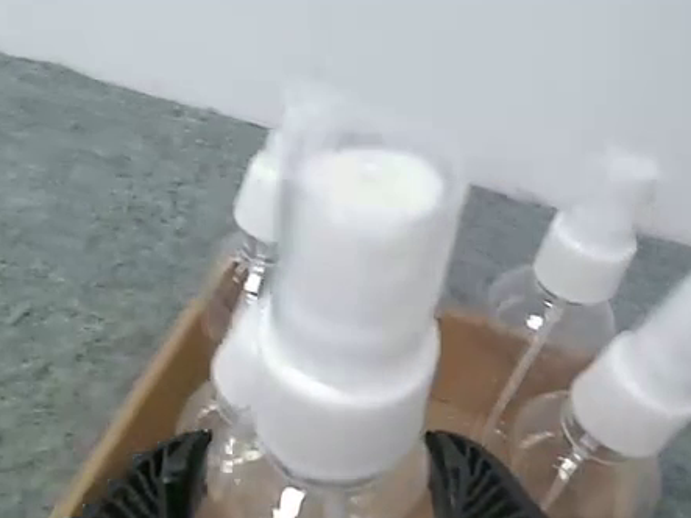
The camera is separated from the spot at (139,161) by 481mm.
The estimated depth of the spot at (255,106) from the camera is 581mm.
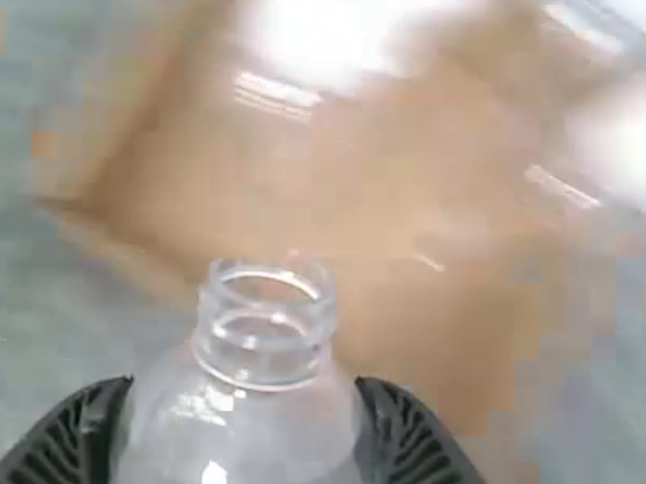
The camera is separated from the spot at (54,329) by 251mm.
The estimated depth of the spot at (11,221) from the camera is 258mm.
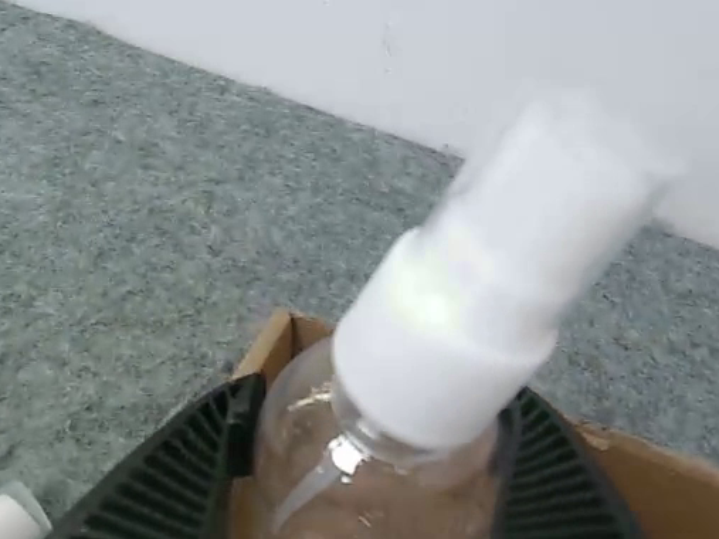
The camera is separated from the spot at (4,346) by 298mm.
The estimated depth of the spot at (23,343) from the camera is 300mm.
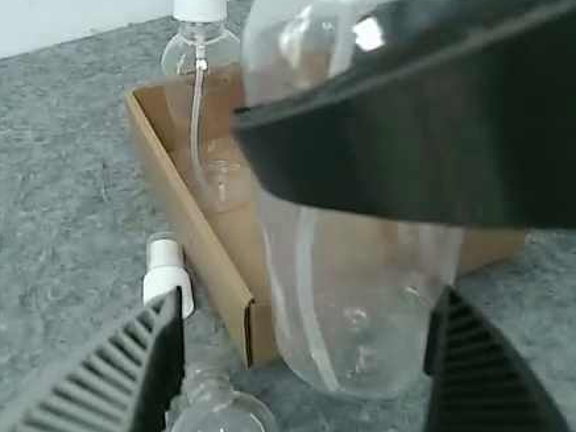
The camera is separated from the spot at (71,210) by 295mm.
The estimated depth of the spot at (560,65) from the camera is 60mm.
